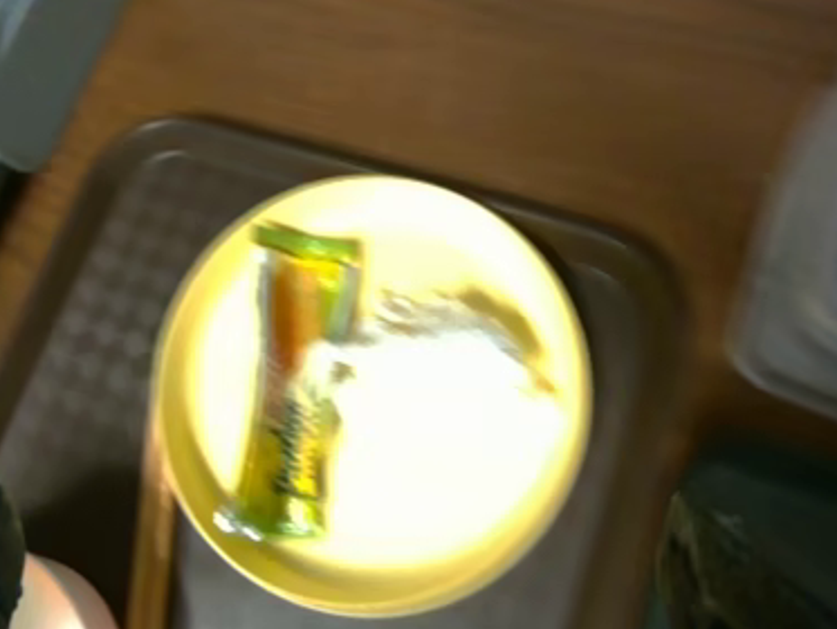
- Along the direction of approach, how far does the plate located at column 411, row 248 lie ahead of the tips, in inches? A rough figure will do. Reply in plain English.
- The plate located at column 411, row 248 lies ahead of the gripper tips, along the gripper axis, by 9 inches.
- Must the jaws be moved left so they line up with the plate located at column 411, row 248?
- nope
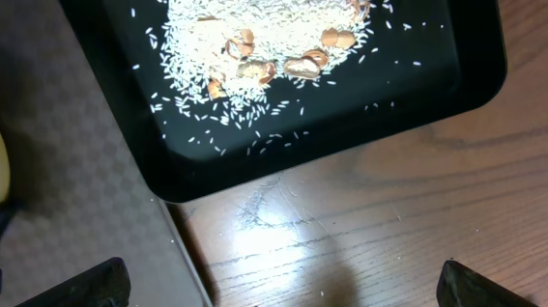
- Along the direction of approach, how far does the brown tray located at column 79, row 212 lie ahead of the tips, in inches? A rough figure will do. Reply in plain English.
- The brown tray located at column 79, row 212 lies ahead of the gripper tips, along the gripper axis, by 7 inches.
- Must the jaws be moved left so they line up with the brown tray located at column 79, row 212?
- yep
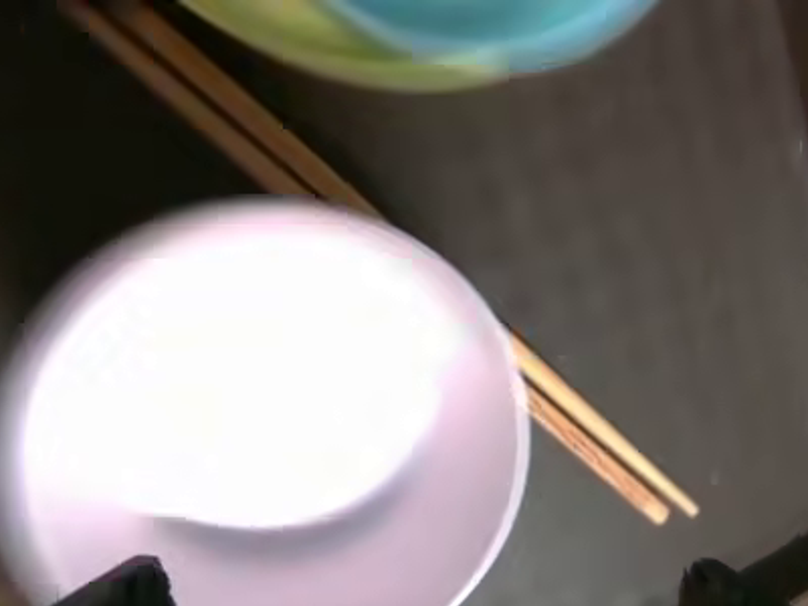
- Along the direction of approach, how far does the chopsticks located at column 584, row 429 lie ahead of the tips, in inches? A rough figure will do. Reply in plain English.
- The chopsticks located at column 584, row 429 lies ahead of the gripper tips, along the gripper axis, by 5 inches.
- Must the jaws be moved left so they line up with the chopsticks located at column 584, row 429?
- nope
